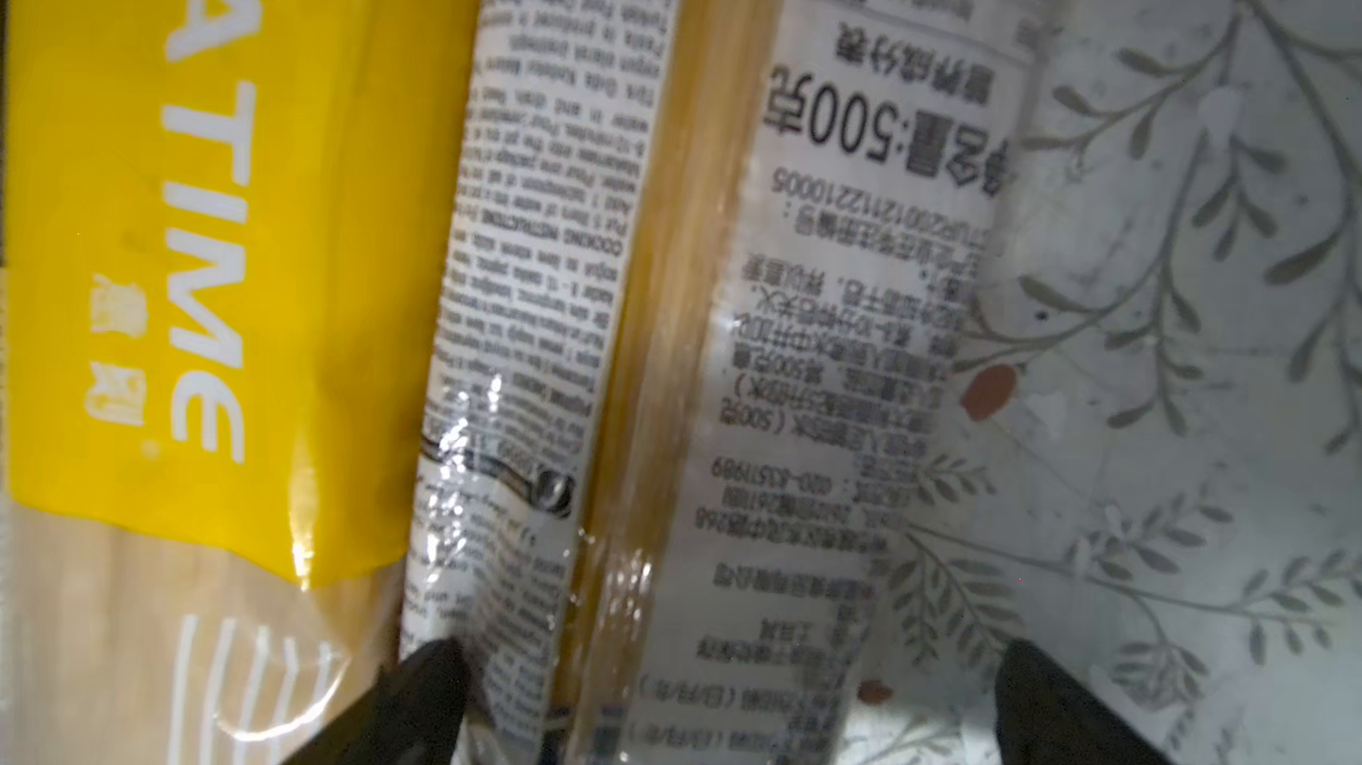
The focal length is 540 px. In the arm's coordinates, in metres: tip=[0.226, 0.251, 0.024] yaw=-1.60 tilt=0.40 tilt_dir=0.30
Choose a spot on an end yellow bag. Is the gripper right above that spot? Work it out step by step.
End yellow bag: pixel (241, 34)
Where the gripper would land: (724, 671)
Error right in the picture: about -0.064 m
Error up in the picture: about 0.094 m
Picture right, in the arm's axes = (cos(yaw), sin(yaw)) = (cos(-1.60), sin(-1.60)) = (-0.029, -1.000)
Picture up, in the arm's axes = (-sin(yaw), cos(yaw)) = (1.000, -0.029)
Move = error right * picture right + error up * picture up = -0.064 * (-0.029, -1.000) + 0.094 * (1.000, -0.029) = (0.096, 0.061) m
Goal = tip + move = (0.226, 0.251) + (0.096, 0.061) = (0.322, 0.312) m
Length of the move = sqrt(0.096^2 + 0.061^2) = 0.114 m
Lined up (within 0.02 m)? 0.114 >= 0.02, so no
